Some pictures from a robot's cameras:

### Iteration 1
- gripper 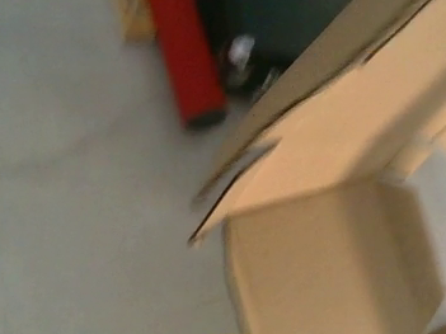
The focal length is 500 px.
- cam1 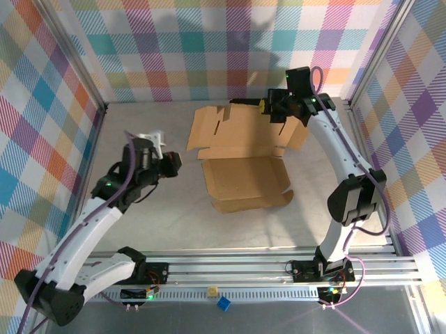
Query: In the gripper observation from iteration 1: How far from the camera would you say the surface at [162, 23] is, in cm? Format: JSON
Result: {"estimate_cm": 43.5}
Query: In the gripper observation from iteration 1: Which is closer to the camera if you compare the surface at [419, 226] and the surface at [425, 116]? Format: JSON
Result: {"estimate": "surface at [425, 116]"}

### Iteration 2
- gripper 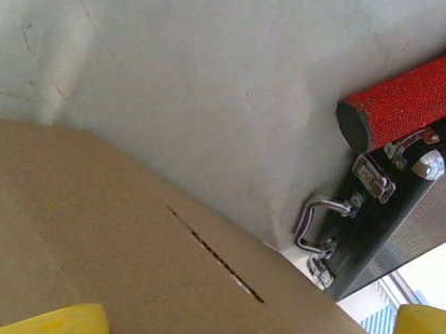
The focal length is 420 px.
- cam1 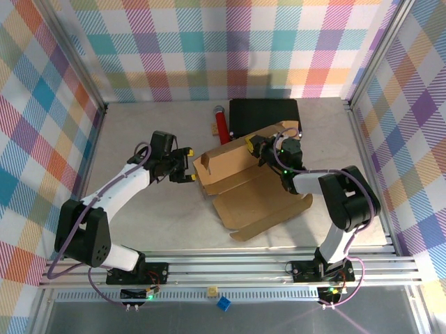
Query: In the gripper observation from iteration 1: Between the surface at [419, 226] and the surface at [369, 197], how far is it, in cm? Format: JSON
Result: {"estimate_cm": 9.4}
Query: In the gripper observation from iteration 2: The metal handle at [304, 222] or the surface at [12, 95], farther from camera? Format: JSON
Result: {"estimate": "metal handle at [304, 222]"}
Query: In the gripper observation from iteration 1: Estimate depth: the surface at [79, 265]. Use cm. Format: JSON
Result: {"estimate_cm": 34.4}
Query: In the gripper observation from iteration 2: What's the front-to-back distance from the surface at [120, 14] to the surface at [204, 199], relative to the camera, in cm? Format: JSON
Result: {"estimate_cm": 13.9}
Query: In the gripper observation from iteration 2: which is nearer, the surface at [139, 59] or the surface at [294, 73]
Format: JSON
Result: {"estimate": "surface at [139, 59]"}
